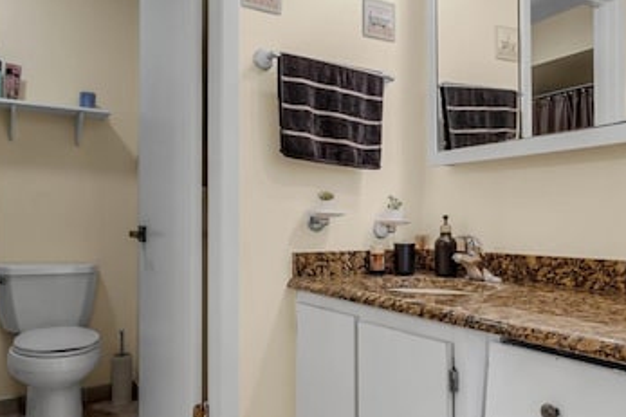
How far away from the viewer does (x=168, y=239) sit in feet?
6.65

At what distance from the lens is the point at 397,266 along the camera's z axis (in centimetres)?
196

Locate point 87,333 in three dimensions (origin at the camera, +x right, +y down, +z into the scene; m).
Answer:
(-1.06, 0.59, 2.57)

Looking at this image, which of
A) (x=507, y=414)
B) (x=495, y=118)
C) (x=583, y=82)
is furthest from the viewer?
(x=495, y=118)

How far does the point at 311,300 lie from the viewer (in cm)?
172

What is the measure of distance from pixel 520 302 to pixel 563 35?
0.84m

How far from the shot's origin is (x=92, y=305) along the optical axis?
9.87 feet

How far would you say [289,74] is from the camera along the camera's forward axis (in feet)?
5.82

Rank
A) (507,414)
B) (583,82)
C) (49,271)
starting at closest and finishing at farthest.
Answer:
(507,414) → (583,82) → (49,271)

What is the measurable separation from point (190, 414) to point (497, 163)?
1342mm

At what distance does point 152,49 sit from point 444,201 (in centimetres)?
134

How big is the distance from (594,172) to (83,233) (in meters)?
2.63

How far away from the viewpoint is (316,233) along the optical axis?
1.90 m

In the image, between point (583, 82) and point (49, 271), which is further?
point (49, 271)

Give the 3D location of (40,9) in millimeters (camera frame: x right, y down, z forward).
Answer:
(-1508, -1096, 3075)

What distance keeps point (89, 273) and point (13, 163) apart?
2.33 ft

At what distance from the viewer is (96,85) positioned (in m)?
3.19

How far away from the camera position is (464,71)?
1.95 metres

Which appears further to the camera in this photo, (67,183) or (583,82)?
(67,183)

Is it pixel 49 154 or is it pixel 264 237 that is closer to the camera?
pixel 264 237

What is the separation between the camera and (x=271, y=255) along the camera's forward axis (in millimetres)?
1806

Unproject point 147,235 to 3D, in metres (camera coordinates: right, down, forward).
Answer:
(-0.69, 0.11, 2.26)

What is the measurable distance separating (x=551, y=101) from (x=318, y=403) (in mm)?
1151
